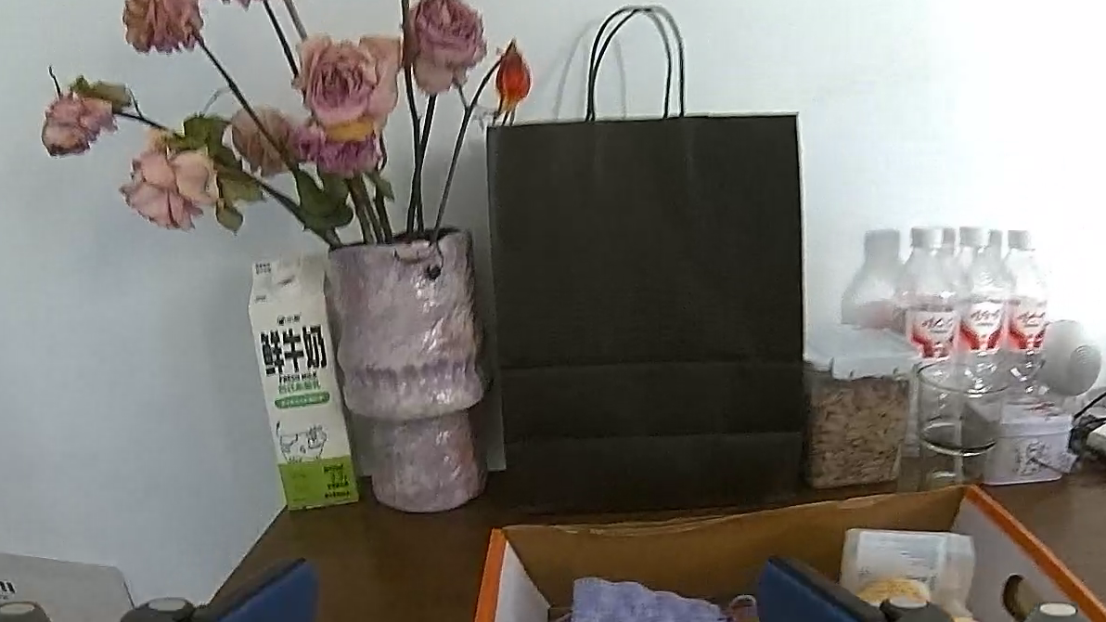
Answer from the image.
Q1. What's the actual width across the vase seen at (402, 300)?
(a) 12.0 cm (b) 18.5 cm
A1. (a) 12.0 cm

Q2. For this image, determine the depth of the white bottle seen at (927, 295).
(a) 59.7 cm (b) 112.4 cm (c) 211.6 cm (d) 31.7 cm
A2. (a) 59.7 cm

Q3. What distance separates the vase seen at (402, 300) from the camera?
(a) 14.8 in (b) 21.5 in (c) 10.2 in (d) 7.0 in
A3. (b) 21.5 in

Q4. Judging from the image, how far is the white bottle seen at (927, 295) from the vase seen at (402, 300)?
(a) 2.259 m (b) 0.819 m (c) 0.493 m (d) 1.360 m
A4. (c) 0.493 m

